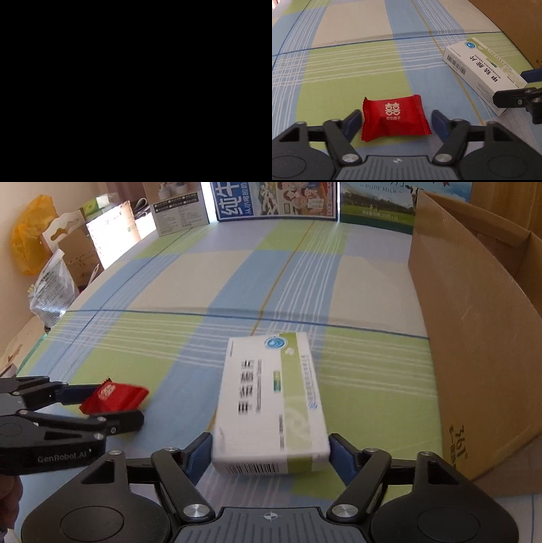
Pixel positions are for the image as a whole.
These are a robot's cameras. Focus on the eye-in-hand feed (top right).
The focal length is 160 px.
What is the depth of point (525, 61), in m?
0.243
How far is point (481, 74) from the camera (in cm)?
18.3
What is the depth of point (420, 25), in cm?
29.4
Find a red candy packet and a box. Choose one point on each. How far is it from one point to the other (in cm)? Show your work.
Red candy packet: at (395, 118), depth: about 13.5 cm
Box: at (483, 72), depth: about 18.5 cm
Offset in the image plane: about 12.0 cm
Depth offset = 18.5 - 13.5 = 5.0 cm
Total distance = sqrt(offset in the image plane^2 + depth offset^2) = sqrt(12.0^2 + 5.0^2) = 13.0 cm
